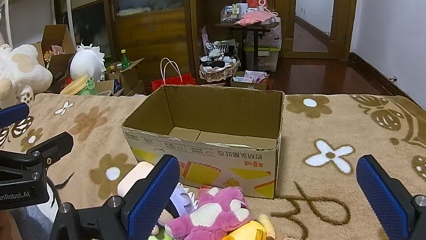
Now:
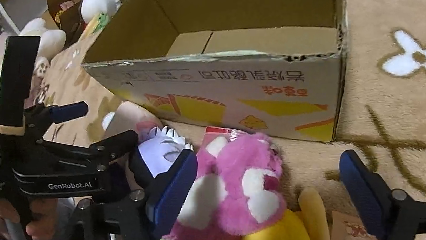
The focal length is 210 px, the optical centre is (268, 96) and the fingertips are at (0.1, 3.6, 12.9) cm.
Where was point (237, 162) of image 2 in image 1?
[227, 197]
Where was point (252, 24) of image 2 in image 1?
[228, 131]
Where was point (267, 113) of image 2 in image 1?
[240, 176]
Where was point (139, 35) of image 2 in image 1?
[154, 121]
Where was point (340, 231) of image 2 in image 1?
[280, 235]
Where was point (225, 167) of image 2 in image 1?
[220, 199]
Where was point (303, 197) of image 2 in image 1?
[259, 217]
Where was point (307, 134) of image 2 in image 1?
[260, 193]
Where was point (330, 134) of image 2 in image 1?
[272, 193]
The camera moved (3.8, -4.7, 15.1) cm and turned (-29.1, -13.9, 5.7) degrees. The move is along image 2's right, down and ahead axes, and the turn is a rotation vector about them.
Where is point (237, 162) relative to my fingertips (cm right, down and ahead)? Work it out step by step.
In image 1: (227, 197)
Lens distortion: too large to triangulate
Depth by eye ≈ 12.8 cm
Right of the camera ≈ -2.0 cm
Down from the camera ≈ 4.2 cm
Offset = (right, down, depth) − fingertips = (-2.0, 4.2, 12.8) − (0.1, 3.6, 12.9) = (-2.1, 0.6, -0.1) cm
Between the fingers? maybe
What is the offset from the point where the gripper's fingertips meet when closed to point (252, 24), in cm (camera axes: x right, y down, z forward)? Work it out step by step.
In image 1: (228, 131)
Lens distortion: small
With the camera's turn undone = (228, 131) rotated by (29.1, 13.9, -5.7) degrees = (278, 22)
Disparity in x = 278 − 252 = 26 px
Pixels from centre = 278 − 268 = 10 px
Depth = (focal length × move right − pixels from centre × move ahead) ÷ disparity = (210 × 3.8 − 10 × 15.1) ÷ 26 = (798 − 151) ÷ 26 = 647 ÷ 26 = 24.9 cm
Right of the camera ≈ -2.0 cm
Down from the camera ≈ -8.9 cm
Offset = (right, down, depth) − fingertips = (-2.0, -8.9, 24.9) − (0.1, 3.6, 12.9) = (-2.1, -12.5, 12.0) cm
Between the fingers? no
